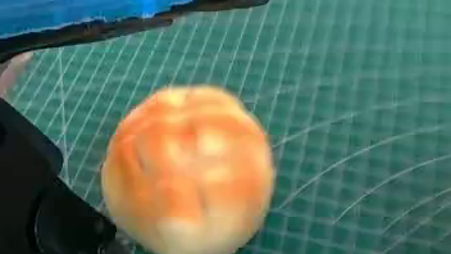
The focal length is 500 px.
**Ignore everything else; how wide is the round bread roll? Answer in a sentence.**
It's about 0.076 meters across.

**How far does the round bread roll lie from the point of view of this shot? Answer in a sentence.**
The round bread roll sits about 0.193 meters away.

